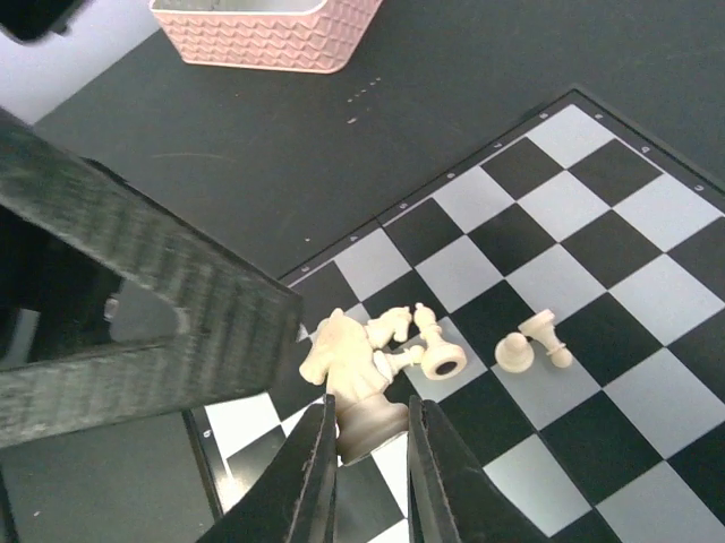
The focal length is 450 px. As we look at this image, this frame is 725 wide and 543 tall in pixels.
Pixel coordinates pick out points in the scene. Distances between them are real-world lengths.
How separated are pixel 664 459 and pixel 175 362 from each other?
0.183 metres

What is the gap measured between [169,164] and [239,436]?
9.01 inches

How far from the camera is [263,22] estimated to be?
1.046 ft

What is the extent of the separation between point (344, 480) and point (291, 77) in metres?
0.298

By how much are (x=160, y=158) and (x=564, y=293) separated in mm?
310

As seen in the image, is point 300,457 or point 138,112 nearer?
point 300,457

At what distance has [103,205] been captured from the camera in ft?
0.197

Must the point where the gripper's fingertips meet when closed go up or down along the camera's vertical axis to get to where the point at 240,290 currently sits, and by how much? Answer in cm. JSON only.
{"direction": "up", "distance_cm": 3.1}

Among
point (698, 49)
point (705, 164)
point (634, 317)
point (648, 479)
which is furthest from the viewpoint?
point (698, 49)

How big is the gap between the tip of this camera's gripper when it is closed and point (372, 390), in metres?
0.010

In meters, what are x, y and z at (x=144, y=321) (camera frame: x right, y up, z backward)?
(-0.136, -0.031, -0.280)

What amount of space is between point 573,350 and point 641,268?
0.050 meters

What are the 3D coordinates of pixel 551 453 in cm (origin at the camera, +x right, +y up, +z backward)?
(7.7, -7.2, -17.5)

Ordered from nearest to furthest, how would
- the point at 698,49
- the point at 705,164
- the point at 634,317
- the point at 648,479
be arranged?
the point at 648,479 < the point at 634,317 < the point at 705,164 < the point at 698,49

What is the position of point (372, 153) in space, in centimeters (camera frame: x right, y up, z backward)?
(0.9, 7.9, -29.2)

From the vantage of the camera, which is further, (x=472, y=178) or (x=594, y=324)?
(x=472, y=178)

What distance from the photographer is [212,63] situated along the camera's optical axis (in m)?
0.388

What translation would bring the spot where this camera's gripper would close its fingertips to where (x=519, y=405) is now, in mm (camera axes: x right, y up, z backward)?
(65, -23, -90)

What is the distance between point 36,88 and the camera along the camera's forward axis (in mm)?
468

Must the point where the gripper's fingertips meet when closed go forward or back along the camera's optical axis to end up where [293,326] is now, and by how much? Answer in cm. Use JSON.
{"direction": "back", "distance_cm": 2.7}

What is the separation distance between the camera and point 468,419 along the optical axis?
189 mm

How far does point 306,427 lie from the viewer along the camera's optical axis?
3.05 inches

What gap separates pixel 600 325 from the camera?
0.191 meters

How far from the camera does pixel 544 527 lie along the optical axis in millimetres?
165

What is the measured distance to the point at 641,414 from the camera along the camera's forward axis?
172 mm

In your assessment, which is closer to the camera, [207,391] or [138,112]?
[207,391]

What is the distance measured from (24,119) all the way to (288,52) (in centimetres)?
32.0
